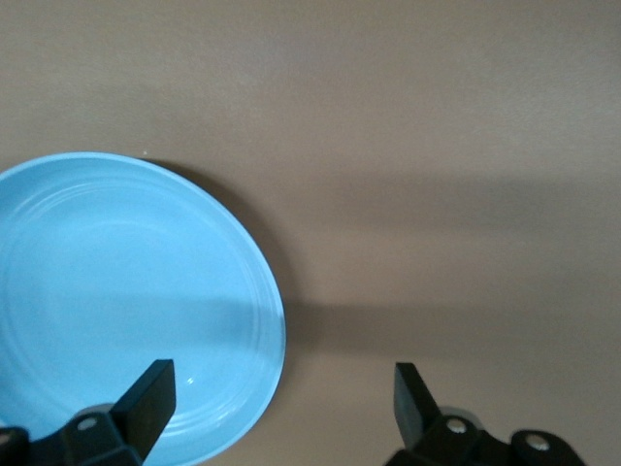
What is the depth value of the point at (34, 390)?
It's about 24.1 cm away.
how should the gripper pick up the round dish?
pinch it by the rim with one finger inside and one outside, and keep it level as you lift.
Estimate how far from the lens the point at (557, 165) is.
Its depth is about 21.0 cm.
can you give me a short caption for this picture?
blue plate beside a black robot gripper
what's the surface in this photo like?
it's a plain, smooth beige-brown surface with some soft shadows across it.
